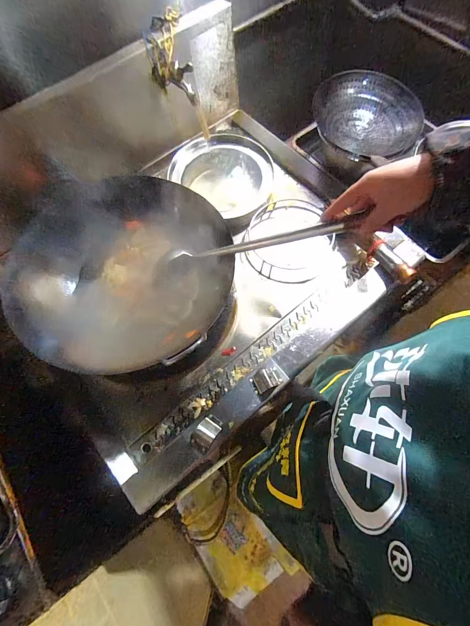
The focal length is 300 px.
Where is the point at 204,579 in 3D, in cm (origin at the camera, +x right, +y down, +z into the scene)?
(-10.6, 92.9, 101.5)

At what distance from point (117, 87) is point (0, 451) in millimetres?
899

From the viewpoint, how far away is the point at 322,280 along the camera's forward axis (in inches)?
32.24

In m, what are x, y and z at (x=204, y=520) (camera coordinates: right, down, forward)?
(-0.118, 0.825, 1.161)

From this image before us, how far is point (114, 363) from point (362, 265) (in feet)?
2.206

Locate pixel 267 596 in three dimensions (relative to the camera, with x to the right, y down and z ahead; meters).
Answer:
(0.142, 1.228, 1.253)

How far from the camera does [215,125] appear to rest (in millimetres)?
1027

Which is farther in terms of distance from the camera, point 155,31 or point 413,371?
point 155,31

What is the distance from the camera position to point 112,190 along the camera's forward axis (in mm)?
700

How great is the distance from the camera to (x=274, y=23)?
46.10 inches

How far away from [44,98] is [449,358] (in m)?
0.995

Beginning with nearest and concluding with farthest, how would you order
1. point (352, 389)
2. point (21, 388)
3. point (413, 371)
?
point (413, 371) < point (352, 389) < point (21, 388)

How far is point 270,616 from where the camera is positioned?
1.179 m

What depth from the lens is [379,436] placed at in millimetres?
237

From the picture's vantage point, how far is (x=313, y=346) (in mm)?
706

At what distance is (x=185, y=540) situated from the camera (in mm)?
1071

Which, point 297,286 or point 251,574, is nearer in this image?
point 297,286

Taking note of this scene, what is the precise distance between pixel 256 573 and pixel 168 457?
32.99 inches

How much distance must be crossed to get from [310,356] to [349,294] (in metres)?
0.208

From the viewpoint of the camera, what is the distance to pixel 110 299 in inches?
27.64

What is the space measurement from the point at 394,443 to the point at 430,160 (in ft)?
1.093

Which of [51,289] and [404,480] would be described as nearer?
[404,480]

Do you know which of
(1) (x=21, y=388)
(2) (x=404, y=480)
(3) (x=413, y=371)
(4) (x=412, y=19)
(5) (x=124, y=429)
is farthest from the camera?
(4) (x=412, y=19)
